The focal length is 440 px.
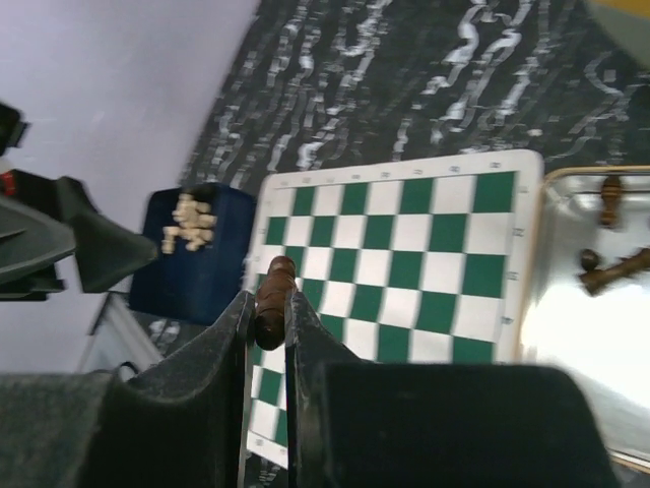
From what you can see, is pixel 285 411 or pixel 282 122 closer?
pixel 285 411

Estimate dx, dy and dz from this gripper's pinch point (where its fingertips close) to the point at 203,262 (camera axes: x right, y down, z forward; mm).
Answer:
(-157, 8, 478)

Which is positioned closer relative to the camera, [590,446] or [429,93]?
[590,446]

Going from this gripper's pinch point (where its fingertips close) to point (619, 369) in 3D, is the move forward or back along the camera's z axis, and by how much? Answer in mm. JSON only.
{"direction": "forward", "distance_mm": 166}

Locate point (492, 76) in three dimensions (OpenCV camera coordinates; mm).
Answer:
(156, -157, 426)

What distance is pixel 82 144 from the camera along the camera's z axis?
2.118ft

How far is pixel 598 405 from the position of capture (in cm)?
31.5

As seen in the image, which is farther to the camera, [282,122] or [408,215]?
[282,122]

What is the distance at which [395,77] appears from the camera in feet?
1.623

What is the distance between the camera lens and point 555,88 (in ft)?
1.274

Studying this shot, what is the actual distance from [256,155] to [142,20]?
0.897ft

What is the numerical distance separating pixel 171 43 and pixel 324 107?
1.014 feet

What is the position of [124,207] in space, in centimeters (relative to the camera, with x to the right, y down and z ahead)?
(-34.3, -6.2, 72.9)

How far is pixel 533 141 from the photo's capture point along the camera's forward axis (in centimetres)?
38.8

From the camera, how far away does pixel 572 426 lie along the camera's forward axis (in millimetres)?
33

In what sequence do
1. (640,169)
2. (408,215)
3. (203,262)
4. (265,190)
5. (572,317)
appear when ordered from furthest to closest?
(203,262)
(265,190)
(408,215)
(572,317)
(640,169)

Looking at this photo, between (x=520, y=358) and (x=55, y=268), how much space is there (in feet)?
1.197

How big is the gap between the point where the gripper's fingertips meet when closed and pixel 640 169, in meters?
0.266

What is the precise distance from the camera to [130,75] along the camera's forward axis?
0.654 meters

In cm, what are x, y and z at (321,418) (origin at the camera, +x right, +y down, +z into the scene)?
(0.0, 1.3, 3.2)

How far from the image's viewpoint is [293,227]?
1.759ft

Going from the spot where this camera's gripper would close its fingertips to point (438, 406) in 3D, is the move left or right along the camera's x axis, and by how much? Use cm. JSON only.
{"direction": "right", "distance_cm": 2.7}

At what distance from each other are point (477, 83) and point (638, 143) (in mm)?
148

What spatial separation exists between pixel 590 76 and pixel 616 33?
0.237ft

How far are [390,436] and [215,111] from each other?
0.730 meters

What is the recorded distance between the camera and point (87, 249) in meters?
0.327

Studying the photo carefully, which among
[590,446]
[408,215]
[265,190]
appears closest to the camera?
[590,446]
